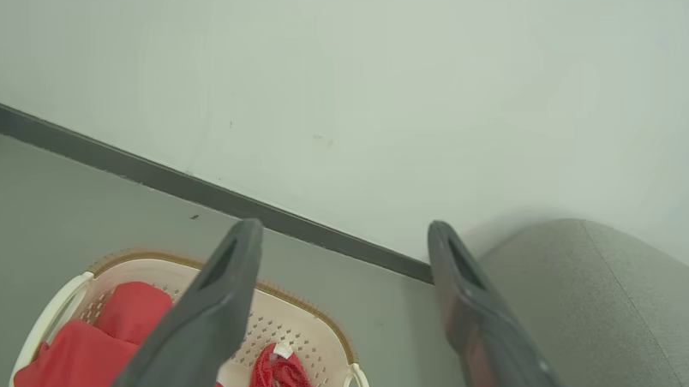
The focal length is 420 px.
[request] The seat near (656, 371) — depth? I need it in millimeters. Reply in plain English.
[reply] From the lens, the seat near (656, 371) is about 473 millimeters away.
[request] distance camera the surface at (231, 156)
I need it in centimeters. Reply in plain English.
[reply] Measured from the camera, the surface at (231, 156) is 63.9 centimeters away.
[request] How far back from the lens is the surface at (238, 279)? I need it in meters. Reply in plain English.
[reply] The surface at (238, 279) lies at roughly 0.089 meters from the camera.
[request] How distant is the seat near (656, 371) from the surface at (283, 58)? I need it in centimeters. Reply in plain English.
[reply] Straight-line distance, the surface at (283, 58) to the seat near (656, 371): 59.8 centimeters.
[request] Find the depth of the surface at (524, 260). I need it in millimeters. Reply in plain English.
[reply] The surface at (524, 260) sits 681 millimeters from the camera.
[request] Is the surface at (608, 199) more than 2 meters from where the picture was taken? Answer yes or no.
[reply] No.
